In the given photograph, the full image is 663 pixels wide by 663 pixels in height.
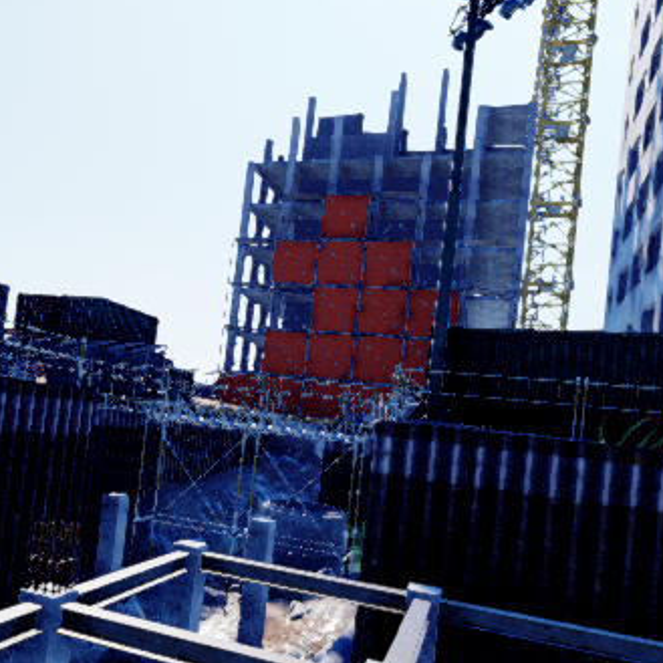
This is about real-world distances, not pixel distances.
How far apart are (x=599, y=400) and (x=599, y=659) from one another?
558cm

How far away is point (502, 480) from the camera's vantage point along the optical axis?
14.6 m

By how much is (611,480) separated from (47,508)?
13158mm

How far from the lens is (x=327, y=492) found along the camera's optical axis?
89.4 ft

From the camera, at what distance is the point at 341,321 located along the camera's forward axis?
55334mm

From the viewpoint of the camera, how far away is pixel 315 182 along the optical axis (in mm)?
64674

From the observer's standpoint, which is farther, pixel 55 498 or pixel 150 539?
pixel 150 539

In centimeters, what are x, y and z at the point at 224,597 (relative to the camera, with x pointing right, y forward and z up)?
(-403, 2298, -999)

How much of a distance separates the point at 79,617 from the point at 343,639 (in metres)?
9.25

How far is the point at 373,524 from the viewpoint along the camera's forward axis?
15034 millimetres

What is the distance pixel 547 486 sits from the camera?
14391 mm

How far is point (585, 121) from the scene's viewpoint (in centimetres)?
4262

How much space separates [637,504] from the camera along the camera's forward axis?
551 inches

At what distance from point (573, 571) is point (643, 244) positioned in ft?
96.6

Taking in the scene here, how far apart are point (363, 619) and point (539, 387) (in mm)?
6870

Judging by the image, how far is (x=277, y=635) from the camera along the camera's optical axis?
62.1 ft

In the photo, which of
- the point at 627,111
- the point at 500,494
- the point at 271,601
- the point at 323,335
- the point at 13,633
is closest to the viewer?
the point at 13,633

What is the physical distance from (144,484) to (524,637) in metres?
20.0

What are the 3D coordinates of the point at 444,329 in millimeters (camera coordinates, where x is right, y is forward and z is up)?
(2593, 16140, -26)

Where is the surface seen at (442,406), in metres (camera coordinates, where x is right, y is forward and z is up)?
(2.56, 15.95, -1.86)

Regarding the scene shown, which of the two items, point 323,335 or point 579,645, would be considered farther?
point 323,335

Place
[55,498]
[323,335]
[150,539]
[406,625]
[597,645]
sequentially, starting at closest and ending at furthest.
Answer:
[406,625]
[597,645]
[55,498]
[150,539]
[323,335]

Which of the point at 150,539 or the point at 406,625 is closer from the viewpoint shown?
the point at 406,625
